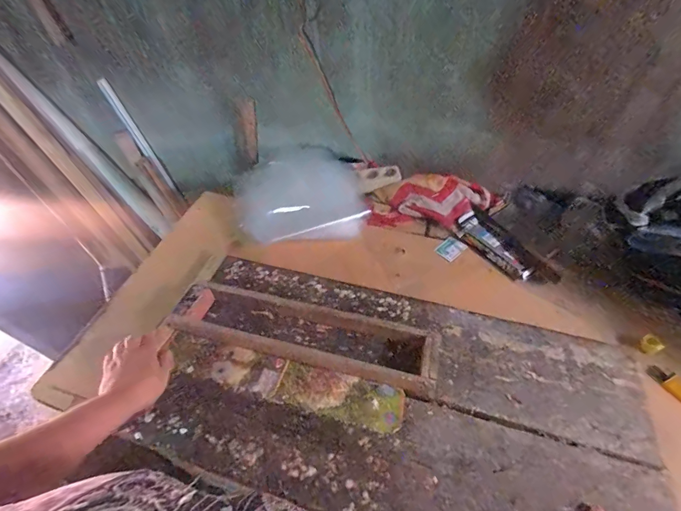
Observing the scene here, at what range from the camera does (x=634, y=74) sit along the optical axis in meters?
0.615

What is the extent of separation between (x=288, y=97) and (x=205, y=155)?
348 mm

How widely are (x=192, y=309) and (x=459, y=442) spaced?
17.94 inches

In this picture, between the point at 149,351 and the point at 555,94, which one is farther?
the point at 555,94

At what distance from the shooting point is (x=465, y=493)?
0.437 metres

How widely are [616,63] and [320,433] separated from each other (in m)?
0.796

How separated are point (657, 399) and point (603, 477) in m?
0.197

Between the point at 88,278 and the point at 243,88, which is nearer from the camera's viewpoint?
the point at 243,88

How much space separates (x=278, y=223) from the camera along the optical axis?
1057mm

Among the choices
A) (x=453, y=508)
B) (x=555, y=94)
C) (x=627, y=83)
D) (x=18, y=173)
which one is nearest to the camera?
(x=453, y=508)

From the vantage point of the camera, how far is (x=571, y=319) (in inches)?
24.69

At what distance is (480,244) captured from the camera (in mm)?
757

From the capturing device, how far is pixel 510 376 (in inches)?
20.70

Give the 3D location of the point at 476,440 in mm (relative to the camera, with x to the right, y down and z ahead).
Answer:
(183, 250, 471)

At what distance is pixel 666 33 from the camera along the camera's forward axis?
0.562 metres

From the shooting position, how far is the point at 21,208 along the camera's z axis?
1.371 metres

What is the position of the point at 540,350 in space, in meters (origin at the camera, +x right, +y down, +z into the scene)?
(0.316, 0.150, 0.551)

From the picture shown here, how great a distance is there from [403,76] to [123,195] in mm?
1064

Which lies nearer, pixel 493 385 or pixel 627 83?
pixel 493 385

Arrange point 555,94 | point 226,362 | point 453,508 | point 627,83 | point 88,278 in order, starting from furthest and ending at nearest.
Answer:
point 88,278 > point 555,94 > point 627,83 > point 226,362 > point 453,508

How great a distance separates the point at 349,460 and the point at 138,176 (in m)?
1.104

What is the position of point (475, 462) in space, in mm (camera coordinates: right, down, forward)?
(176, 271, 457)

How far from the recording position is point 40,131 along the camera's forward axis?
1.028 metres
